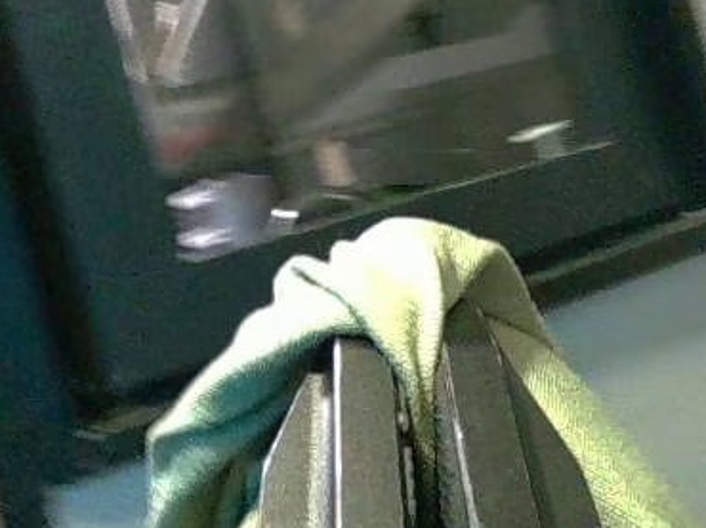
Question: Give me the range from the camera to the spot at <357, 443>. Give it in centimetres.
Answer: 7.9 cm.

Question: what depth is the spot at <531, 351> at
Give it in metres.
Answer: 0.110 m.

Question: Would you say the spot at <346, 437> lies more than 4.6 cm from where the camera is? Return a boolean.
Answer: True

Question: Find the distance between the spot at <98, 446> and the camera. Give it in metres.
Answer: 0.478 m.

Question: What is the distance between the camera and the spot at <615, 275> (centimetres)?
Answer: 69.1 cm.

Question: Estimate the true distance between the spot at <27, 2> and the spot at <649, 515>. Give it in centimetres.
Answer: 51.9 cm.

